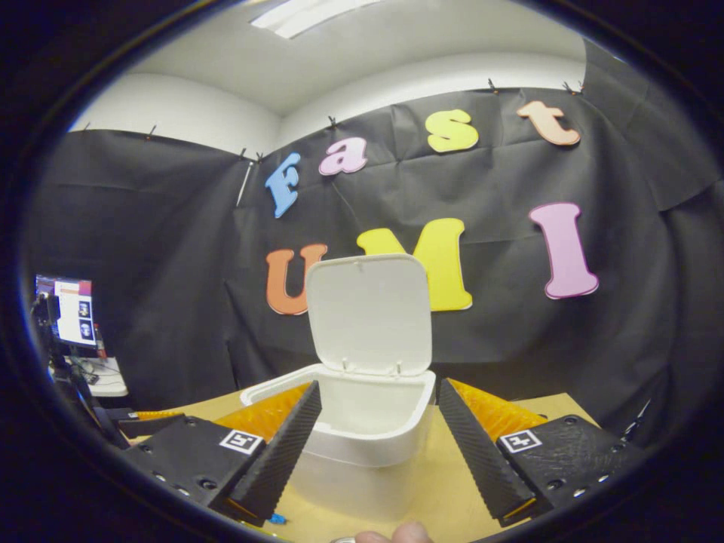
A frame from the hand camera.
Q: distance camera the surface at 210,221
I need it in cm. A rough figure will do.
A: roughly 107 cm
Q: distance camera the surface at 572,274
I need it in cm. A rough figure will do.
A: roughly 46 cm
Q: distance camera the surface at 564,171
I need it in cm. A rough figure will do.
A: roughly 47 cm
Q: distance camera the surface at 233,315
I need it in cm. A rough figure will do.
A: roughly 105 cm
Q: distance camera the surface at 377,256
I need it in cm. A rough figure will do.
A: roughly 34 cm
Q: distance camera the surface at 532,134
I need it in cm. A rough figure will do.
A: roughly 53 cm
